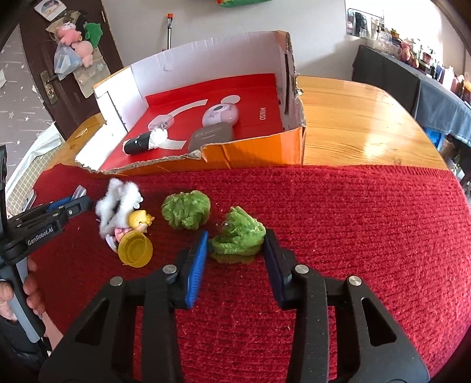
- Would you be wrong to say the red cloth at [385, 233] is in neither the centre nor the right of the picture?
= yes
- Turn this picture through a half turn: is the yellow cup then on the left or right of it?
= right
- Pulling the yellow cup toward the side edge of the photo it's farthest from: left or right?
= right
